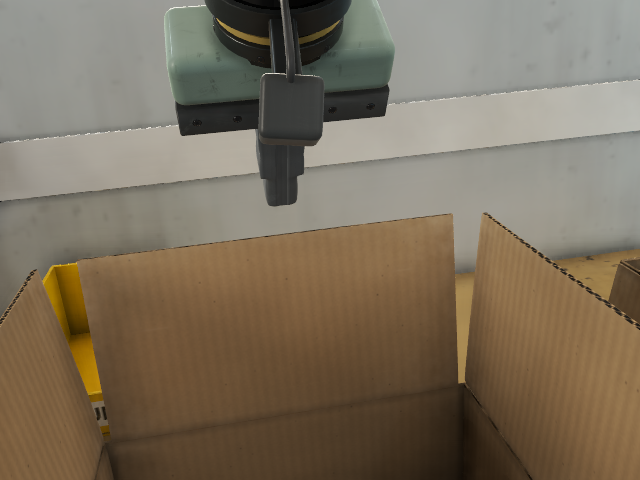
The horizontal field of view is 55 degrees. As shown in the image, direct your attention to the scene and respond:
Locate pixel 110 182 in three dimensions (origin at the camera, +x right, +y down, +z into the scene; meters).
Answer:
(-0.257, -0.071, 0.754)

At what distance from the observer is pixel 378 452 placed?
0.468m

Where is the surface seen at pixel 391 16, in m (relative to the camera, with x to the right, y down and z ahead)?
(0.087, -0.272, 0.747)

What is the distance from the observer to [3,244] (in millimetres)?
762

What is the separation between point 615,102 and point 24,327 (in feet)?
2.579

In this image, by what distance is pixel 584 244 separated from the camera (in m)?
0.907

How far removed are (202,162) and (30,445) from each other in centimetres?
49.9

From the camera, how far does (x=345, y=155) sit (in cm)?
79.3

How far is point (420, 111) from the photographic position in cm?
79.0

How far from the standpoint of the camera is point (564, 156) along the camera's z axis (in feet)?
2.794

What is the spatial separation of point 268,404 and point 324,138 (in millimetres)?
425

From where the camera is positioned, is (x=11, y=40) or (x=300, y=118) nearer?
(x=300, y=118)

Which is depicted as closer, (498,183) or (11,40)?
(11,40)

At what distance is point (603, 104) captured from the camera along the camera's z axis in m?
0.830

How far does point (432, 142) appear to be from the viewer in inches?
31.79

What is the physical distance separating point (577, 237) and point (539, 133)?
177 mm

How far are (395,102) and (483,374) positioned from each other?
45.1 centimetres

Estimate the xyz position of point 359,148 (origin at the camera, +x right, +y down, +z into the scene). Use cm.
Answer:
(5.1, -11.8, 79.3)

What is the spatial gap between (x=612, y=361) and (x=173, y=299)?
0.868ft

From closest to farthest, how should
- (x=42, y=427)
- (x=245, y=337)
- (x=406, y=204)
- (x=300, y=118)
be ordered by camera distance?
(x=300, y=118) < (x=42, y=427) < (x=245, y=337) < (x=406, y=204)

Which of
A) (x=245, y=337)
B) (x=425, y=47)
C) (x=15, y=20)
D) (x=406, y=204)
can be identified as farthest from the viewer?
(x=406, y=204)

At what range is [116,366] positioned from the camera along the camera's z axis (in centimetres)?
41.2
